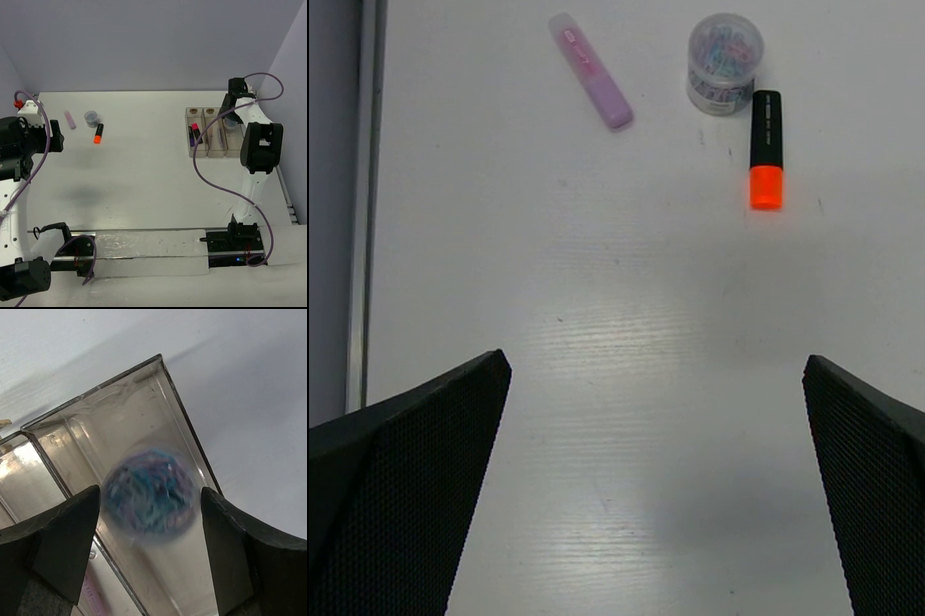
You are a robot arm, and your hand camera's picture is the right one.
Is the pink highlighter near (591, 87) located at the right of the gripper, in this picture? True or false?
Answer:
False
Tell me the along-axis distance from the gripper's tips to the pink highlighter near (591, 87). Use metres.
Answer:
Looks like 0.334 m.
